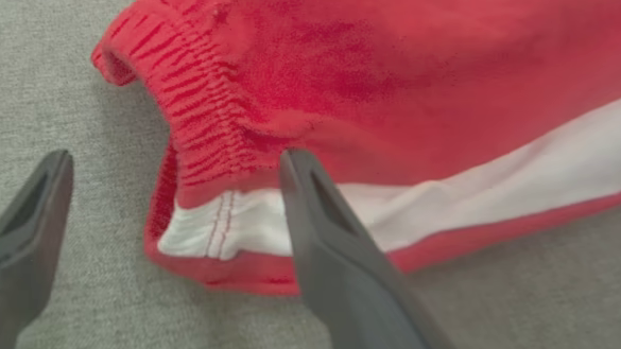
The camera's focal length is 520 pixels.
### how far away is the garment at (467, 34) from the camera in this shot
Around 17.2 centimeters.

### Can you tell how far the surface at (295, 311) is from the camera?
Around 15.5 centimeters.

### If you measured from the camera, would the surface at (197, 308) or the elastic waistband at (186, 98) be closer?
The elastic waistband at (186, 98).

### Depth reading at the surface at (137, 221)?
Around 15.8 centimeters.

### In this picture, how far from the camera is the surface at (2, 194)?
Around 15.1 centimeters.

